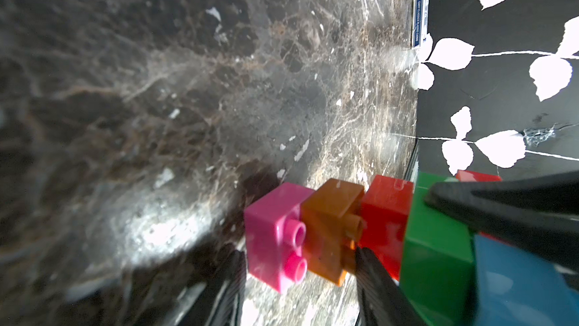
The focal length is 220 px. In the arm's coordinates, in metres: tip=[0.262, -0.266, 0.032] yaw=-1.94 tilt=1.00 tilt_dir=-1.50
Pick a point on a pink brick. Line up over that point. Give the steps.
Pink brick: pixel (274, 227)
Going straight down, the gripper lands at: (294, 258)
Gap right in the picture ≈ -0.008 m
Gap up in the picture ≈ 0.015 m
Picture right, in the arm's axes = (cos(yaw), sin(yaw)) = (cos(-1.94), sin(-1.94)) = (-0.361, -0.933)
Picture up, in the arm's axes = (-sin(yaw), cos(yaw)) = (0.933, -0.361)
Move = gap right × picture right + gap up × picture up = -0.008 × (-0.361, -0.933) + 0.015 × (0.933, -0.361) = (0.017, 0.002) m
Goal = tip + move = (0.262, -0.266) + (0.017, 0.002) = (0.279, -0.264) m
Length of the move = √(0.017² + 0.002²) = 0.017 m
Lined up before moving (within 0.02 m)? 0.017 < 0.02, so yes
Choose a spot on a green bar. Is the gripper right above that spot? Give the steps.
Green bar: pixel (437, 263)
Going straight down, the gripper lands at: (294, 258)
Gap right in the picture ≈ 0.004 m
Gap up in the picture ≈ 0.015 m (measured in the arm's xy plane; from this camera angle, the point appears below the landing spot)
Picture right, in the arm's axes = (cos(yaw), sin(yaw)) = (cos(-1.94), sin(-1.94)) = (-0.361, -0.933)
Picture up, in the arm's axes = (-sin(yaw), cos(yaw)) = (0.933, -0.361)
Move = gap right × picture right + gap up × picture up = 0.004 × (-0.361, -0.933) + 0.015 × (0.933, -0.361) = (0.013, -0.009) m
Goal = tip + move = (0.262, -0.266) + (0.013, -0.009) = (0.275, -0.275) m
Length of the move = √(0.013² + (-0.009)²) = 0.016 m
Lined up (within 0.02 m)? 0.016 < 0.02, so yes
